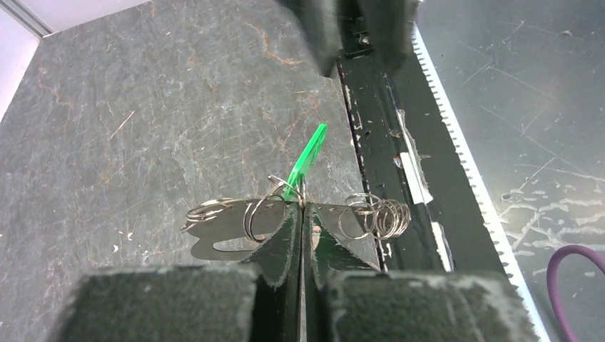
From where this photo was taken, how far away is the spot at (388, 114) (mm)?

That's 418 mm.

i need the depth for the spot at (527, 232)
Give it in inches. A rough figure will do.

12 in or so.

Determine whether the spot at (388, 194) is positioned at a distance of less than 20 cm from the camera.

No

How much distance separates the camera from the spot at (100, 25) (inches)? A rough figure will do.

Close to 29 in.

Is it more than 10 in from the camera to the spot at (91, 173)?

Yes

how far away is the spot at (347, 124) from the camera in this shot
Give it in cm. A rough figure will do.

It's about 43 cm away.

